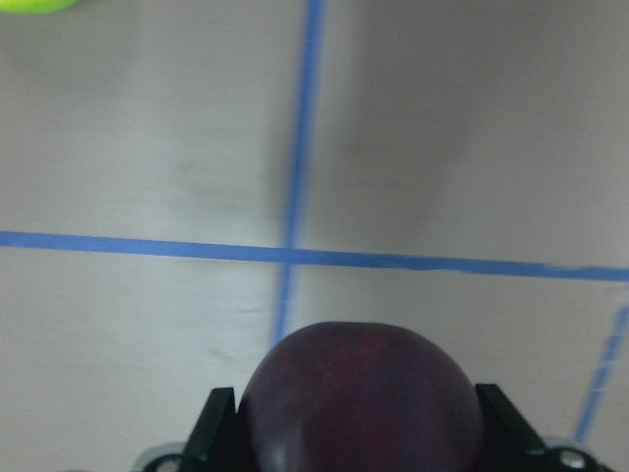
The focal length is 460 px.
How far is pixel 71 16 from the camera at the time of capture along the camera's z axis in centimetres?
25.3

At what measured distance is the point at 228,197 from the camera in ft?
0.949

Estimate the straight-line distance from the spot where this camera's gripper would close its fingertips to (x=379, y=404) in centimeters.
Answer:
2.7

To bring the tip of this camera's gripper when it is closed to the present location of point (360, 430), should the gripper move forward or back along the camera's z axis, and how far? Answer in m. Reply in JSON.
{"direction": "back", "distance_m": 0.028}

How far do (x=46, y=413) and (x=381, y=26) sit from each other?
35.1 cm

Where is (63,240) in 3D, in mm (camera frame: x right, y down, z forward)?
(-163, 2, 293)

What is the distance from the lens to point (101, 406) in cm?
33.3

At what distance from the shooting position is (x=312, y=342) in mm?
160

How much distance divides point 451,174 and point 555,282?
4.39 inches

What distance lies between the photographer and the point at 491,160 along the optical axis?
0.951 feet

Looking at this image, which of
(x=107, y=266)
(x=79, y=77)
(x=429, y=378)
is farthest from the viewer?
(x=107, y=266)

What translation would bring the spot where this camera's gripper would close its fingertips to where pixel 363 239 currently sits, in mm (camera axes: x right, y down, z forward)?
(18, -56, 142)

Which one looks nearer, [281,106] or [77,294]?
[281,106]

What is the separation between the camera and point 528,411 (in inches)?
13.87

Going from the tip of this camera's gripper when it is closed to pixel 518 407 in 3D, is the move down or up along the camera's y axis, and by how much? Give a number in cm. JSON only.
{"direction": "down", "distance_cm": 7.3}

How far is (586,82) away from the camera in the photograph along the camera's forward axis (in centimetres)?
27.7

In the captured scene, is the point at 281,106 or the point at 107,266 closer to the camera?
the point at 281,106

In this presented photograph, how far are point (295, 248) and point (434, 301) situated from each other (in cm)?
10.5

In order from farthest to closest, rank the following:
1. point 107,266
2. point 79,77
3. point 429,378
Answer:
point 107,266
point 79,77
point 429,378

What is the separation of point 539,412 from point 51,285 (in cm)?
36.7

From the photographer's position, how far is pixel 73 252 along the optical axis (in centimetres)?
29.6

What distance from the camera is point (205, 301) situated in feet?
1.020

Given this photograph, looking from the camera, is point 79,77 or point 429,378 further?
point 79,77

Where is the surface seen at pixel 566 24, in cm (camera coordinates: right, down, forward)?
(14.6, -12.5, 26.6)

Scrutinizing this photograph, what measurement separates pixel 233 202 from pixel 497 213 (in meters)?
0.173

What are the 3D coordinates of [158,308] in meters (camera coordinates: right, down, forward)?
(-0.108, 0.048, 0.311)

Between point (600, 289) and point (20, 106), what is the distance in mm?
396
